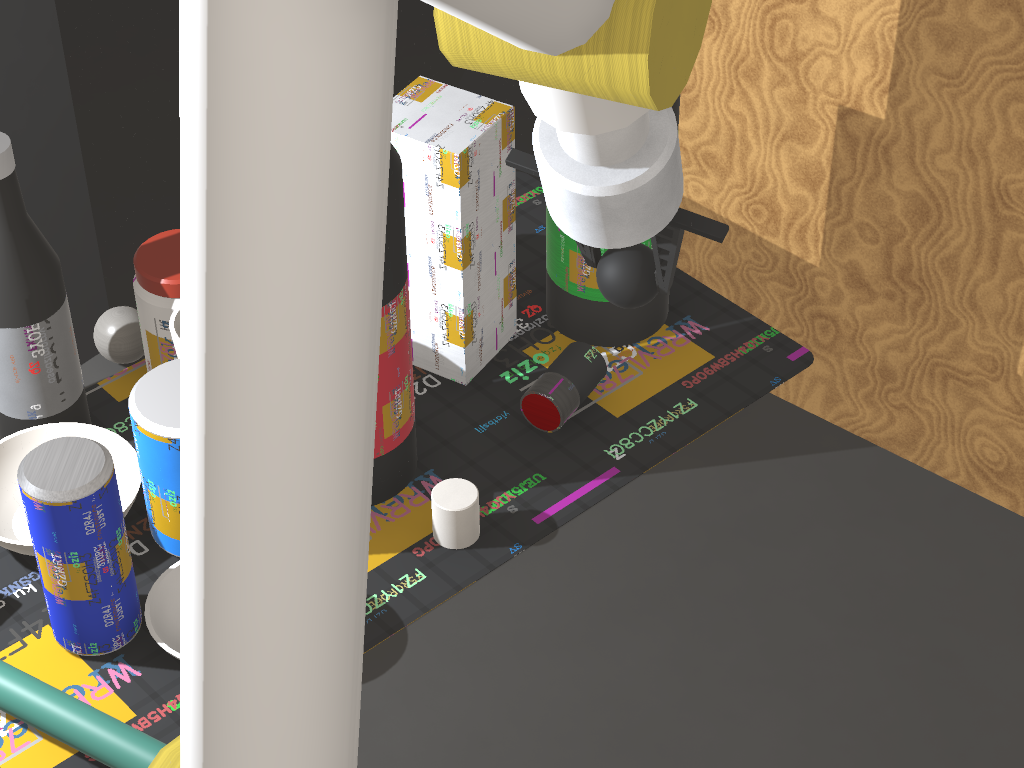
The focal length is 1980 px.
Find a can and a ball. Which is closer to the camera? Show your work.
Can: at (81, 544), depth ~ 111.1 cm
Ball: at (119, 335), depth ~ 135.3 cm
Depths: 111.1 < 135.3
Closer: can
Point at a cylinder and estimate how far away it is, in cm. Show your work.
Pixel: (455, 513)
Edge pixels: (454, 478), (457, 548)
Apparent size = sqrt((457 - 454)**2 + (548 - 478)**2) = 70 px
Actual size ~ 4.4 cm
Distance = focal length * actual size / apparent size = 1980 * 4.4 / 70 = 124.5 cm
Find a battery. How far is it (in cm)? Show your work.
Pixel: (563, 387)
Edge pixels: (530, 423), (597, 350)
Apparent size = sqrt((597 - 530)**2 + (423 - 350)**2) = 99 px
Actual size ~ 6.8 cm
Distance = focal length * actual size / apparent size = 1980 * 6.8 / 99 = 136.0 cm
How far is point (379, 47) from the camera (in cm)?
66.4
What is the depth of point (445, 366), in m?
1.358
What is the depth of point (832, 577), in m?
1.220
